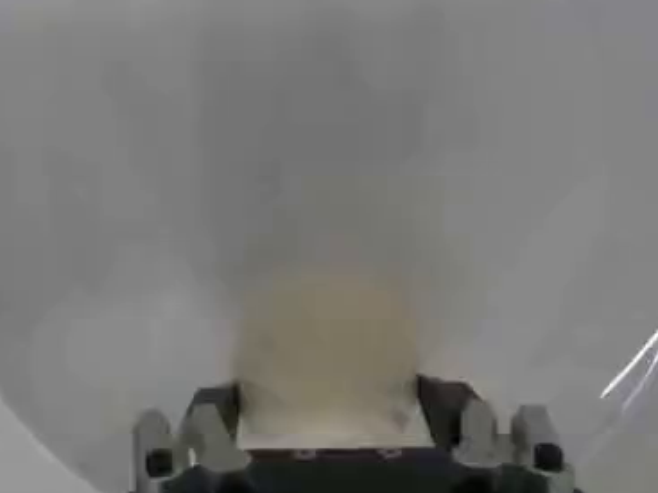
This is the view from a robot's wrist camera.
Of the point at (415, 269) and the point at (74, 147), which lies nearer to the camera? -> point at (74, 147)
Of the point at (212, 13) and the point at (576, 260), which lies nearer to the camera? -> point at (212, 13)
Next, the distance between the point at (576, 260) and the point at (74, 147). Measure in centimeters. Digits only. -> 21.0
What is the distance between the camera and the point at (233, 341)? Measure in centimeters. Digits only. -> 22.7
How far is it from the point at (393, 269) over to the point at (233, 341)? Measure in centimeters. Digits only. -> 7.0
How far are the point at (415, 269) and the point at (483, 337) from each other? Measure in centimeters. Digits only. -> 4.4
